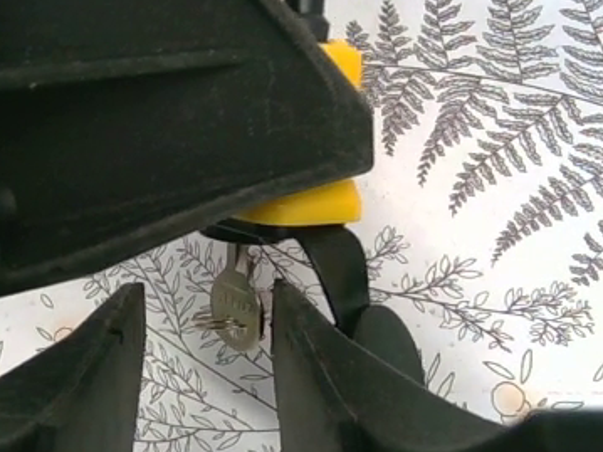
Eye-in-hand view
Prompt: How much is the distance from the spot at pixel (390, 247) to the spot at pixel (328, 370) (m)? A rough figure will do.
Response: 0.11 metres.

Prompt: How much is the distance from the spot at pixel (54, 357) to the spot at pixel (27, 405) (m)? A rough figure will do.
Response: 0.02 metres.

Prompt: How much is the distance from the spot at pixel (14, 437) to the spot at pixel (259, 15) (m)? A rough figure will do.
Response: 0.07 metres.

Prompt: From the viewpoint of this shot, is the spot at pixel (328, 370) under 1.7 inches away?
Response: No.

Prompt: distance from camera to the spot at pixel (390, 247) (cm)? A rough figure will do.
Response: 20 centimetres.

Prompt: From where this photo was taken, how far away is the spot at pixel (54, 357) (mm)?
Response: 95 millimetres.

